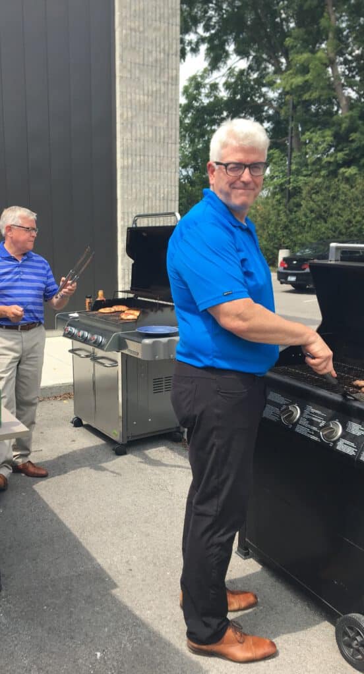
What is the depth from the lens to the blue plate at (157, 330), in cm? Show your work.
Opposite edges: (136, 330), (178, 330)
True size across the view ≈ 29.0 cm
Apparent size = 178 - 136 = 42 px
Focal length ≈ 530 px
Distance = focal length * true size / apparent size = 530 * 29.0 / 42 = 366.0 cm
